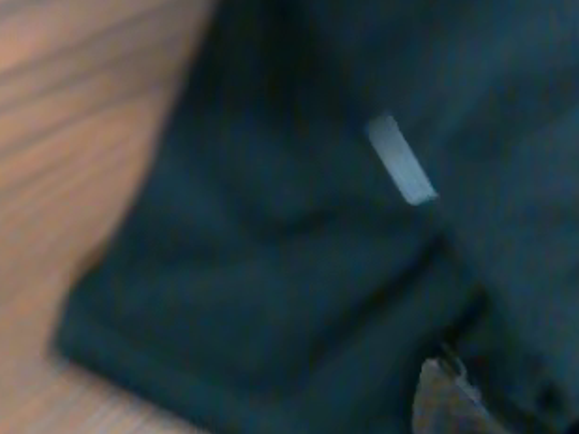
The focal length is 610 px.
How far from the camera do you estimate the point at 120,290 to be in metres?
0.211

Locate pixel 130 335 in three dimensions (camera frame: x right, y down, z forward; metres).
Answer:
(-0.056, 0.042, 0.210)

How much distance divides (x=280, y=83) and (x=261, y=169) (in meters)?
0.032

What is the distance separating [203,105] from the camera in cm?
22.2

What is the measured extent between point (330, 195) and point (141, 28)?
3.83 inches

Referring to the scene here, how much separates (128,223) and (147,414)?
69mm

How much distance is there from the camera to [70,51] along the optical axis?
0.226 m

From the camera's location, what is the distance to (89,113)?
0.225 m

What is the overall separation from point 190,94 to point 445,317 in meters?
0.117

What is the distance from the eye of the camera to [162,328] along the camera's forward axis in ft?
0.688

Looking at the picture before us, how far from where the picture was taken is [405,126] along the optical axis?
219 millimetres

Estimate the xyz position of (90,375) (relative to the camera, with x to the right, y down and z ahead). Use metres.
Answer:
(-0.072, 0.058, 0.216)

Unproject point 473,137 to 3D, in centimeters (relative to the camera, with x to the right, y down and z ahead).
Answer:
(6.1, -2.7, 21.8)

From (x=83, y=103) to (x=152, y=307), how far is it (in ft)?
0.273

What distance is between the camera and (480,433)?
0.269 ft

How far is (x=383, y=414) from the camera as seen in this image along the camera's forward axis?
0.209 meters

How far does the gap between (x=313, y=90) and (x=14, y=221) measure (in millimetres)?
123

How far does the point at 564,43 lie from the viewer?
0.213 meters
